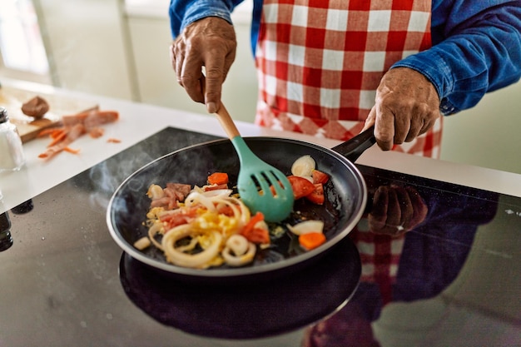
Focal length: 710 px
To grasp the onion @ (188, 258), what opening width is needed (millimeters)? 56 mm
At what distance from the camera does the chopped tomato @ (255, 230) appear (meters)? 0.732 m
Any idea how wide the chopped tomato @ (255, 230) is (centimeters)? 2.8 cm
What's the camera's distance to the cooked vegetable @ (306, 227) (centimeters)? 74.5 cm
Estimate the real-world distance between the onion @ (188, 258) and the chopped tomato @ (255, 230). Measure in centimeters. 7.9 cm
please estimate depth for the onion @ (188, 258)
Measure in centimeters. 69.3 cm
